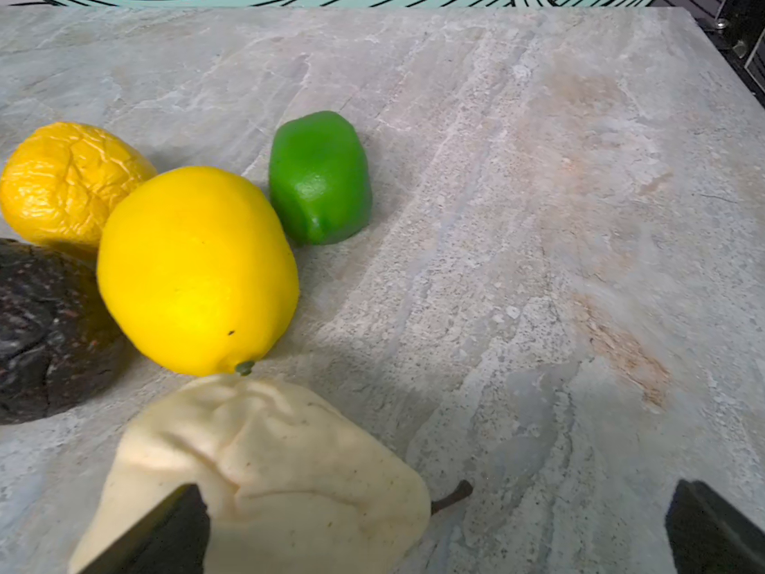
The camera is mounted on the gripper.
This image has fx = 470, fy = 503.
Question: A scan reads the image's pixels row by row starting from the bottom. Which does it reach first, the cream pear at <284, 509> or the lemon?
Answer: the cream pear

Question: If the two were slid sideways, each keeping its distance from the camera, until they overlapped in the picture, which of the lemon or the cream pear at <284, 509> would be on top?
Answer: the cream pear

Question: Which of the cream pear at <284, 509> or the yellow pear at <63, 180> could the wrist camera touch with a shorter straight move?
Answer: the cream pear

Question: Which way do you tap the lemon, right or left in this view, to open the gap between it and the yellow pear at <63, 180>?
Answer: right

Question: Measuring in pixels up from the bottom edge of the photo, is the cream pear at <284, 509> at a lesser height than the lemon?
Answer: yes

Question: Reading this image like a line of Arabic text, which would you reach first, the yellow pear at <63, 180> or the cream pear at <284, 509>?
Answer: the cream pear

